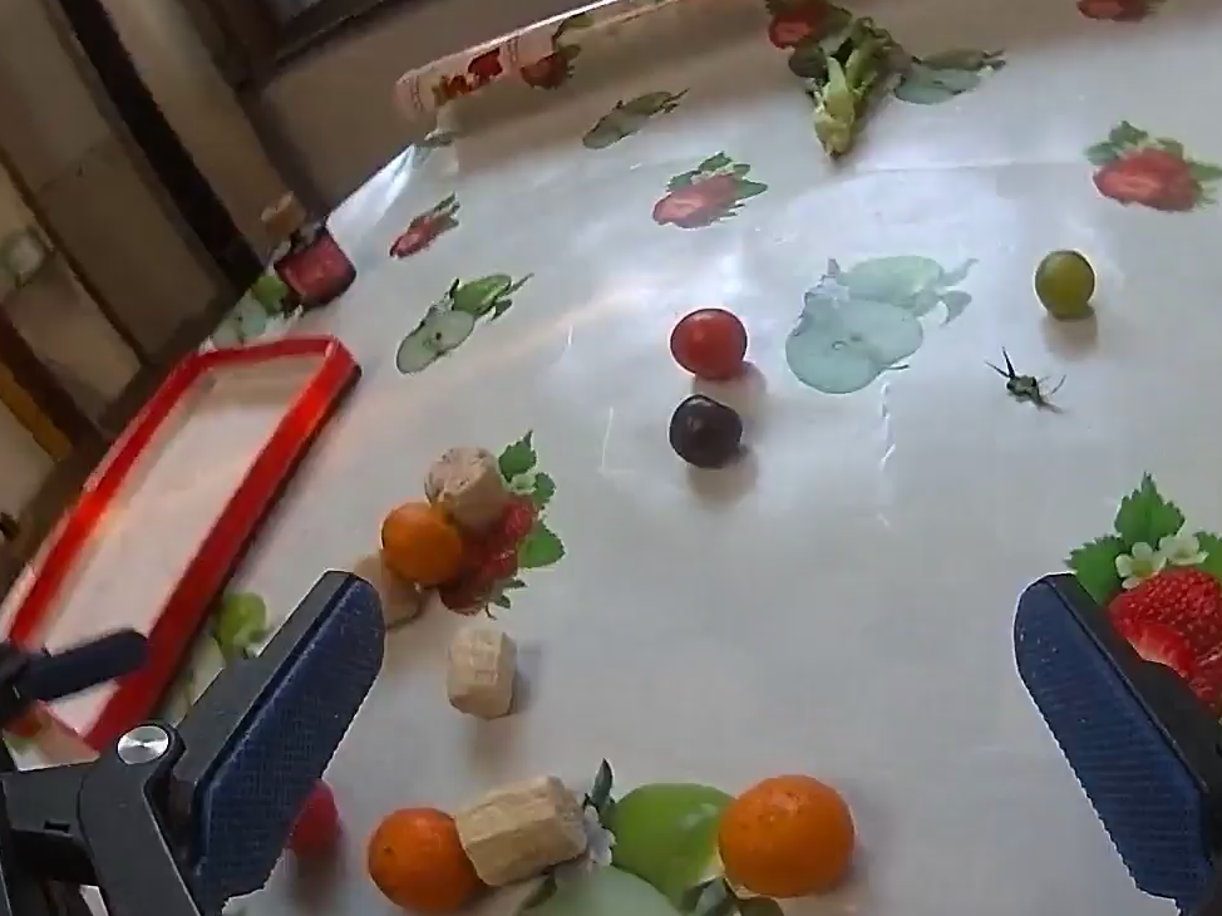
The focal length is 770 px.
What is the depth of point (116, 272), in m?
1.81
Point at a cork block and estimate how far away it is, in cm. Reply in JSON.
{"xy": [522, 827], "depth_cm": 19.2}
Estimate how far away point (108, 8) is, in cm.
141.5
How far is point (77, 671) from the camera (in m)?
0.21
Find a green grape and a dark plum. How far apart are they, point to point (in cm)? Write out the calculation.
Green grape: pixel (1065, 281), depth ≈ 28.9 cm
Dark plum: pixel (704, 432), depth ≈ 29.9 cm
Offset across the image ≈ 15.9 cm
Depth offset = 29.9 - 28.9 = 1.0 cm
Distance = √(offset across the image² + depth offset²) = √(15.9² + 1.0²) = 15.9 cm
